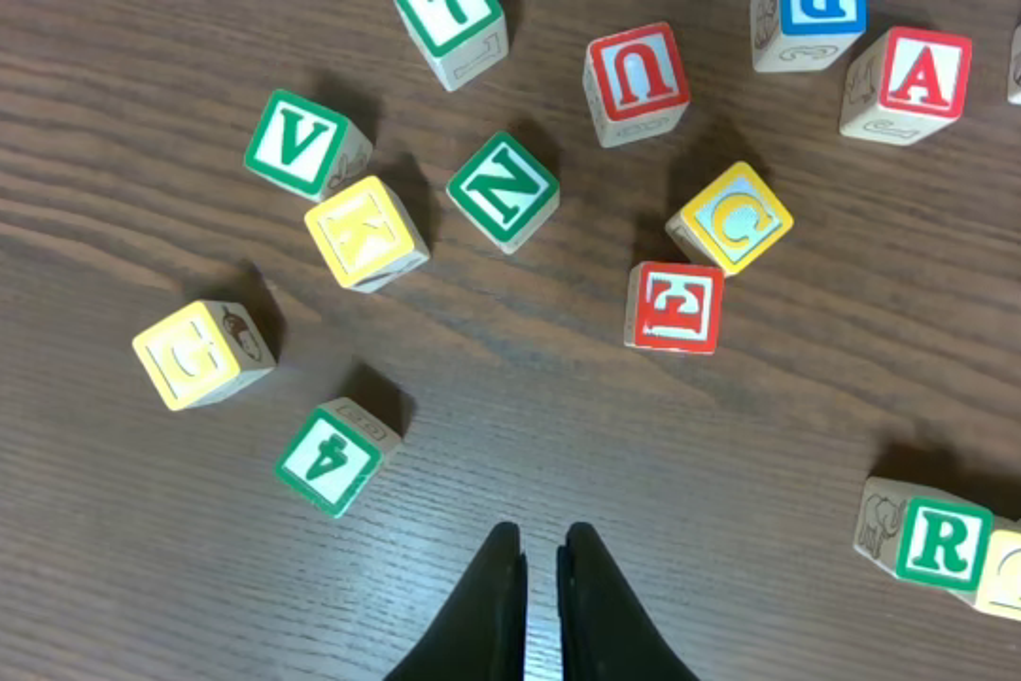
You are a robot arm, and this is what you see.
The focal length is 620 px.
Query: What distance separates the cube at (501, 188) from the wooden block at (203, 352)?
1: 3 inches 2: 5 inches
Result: 2
